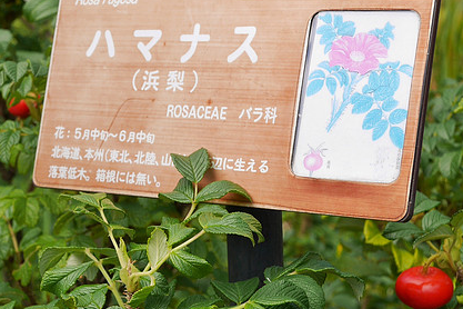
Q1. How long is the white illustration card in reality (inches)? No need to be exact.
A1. 3 in or so.

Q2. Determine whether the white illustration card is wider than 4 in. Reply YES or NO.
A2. NO

